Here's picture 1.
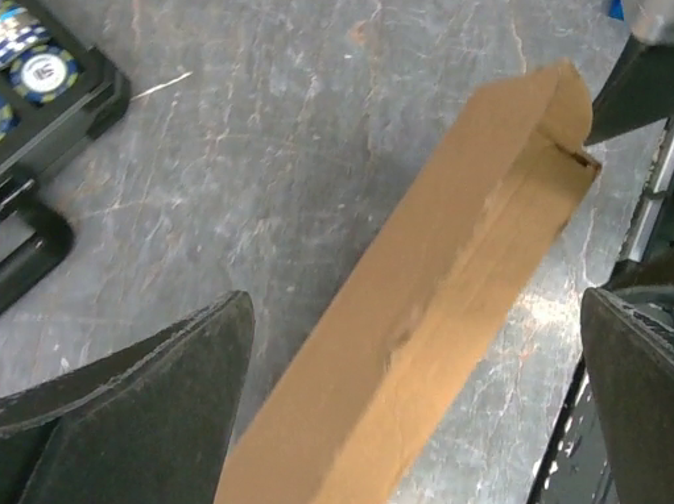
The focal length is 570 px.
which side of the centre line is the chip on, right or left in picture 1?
left
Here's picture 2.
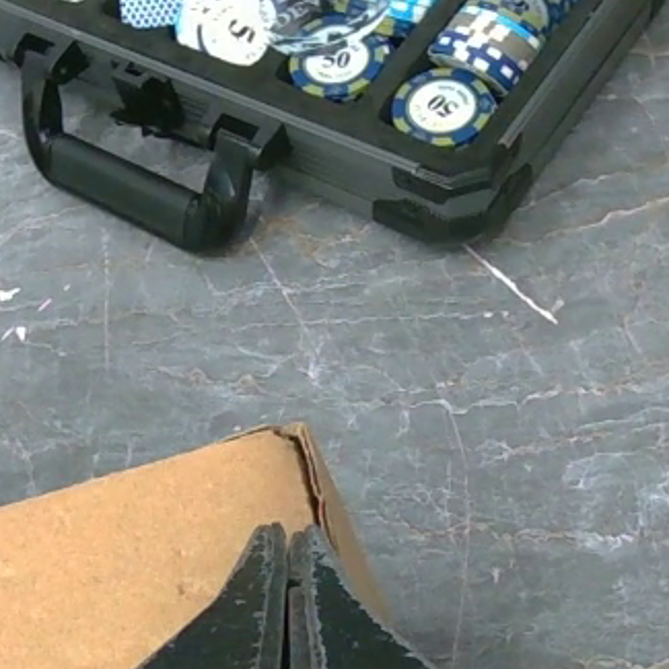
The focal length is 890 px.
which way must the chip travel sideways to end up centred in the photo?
left
